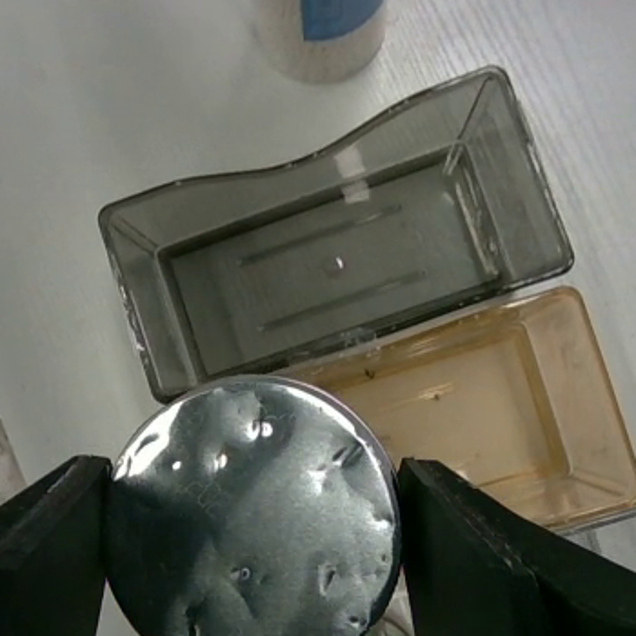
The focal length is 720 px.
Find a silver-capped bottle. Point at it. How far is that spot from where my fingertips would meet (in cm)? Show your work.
Where the fingertips would meet: at (253, 473), depth ≈ 14.9 cm
Silver-capped bottle: at (251, 518), depth ≈ 12.6 cm
Forward = object depth - fingertip depth = 12.6 - 14.9 = -2.3 cm
Right of the fingertips ≈ 0.0 cm
Down from the fingertips ≈ 0.5 cm
Straight-line distance = √(forward² + right² + down²) = √((-2.3)² + 0.0² + 0.5²) = 2.4 cm
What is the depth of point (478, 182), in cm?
31.1
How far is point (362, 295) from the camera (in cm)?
32.0
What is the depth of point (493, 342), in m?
0.312
